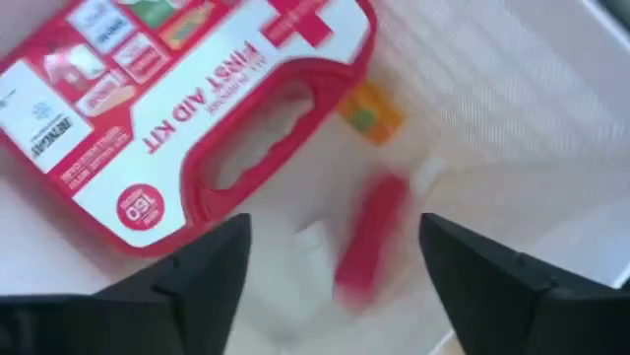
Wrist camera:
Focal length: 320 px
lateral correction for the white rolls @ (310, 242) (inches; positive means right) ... -0.5
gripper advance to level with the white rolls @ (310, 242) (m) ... 0.172
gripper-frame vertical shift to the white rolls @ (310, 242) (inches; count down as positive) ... 4.4
